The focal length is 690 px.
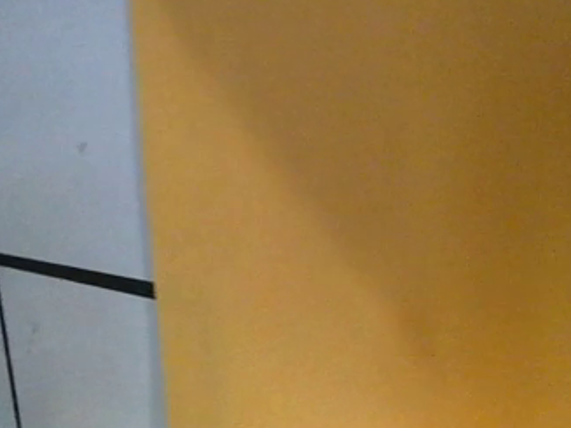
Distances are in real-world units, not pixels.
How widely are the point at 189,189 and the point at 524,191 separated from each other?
2.67 inches

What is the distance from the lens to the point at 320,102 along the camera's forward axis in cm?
10.8

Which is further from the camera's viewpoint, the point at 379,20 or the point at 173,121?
the point at 173,121

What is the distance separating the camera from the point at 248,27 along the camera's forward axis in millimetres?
116

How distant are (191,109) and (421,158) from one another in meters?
0.05

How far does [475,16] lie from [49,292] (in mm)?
135

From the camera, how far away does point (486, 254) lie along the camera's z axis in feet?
0.30

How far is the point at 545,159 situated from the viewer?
0.278ft

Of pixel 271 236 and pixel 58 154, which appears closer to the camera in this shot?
pixel 271 236

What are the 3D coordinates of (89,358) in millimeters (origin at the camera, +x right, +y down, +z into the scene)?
(-49, 37, 173)

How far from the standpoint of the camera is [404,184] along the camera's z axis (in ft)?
0.33

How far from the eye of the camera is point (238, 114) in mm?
121

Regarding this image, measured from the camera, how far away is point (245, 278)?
0.417ft

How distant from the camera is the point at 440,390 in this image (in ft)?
0.33

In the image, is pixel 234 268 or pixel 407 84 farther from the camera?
pixel 234 268

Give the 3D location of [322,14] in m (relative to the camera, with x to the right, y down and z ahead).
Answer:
(0.006, -0.030, 0.105)

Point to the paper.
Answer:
(402,124)
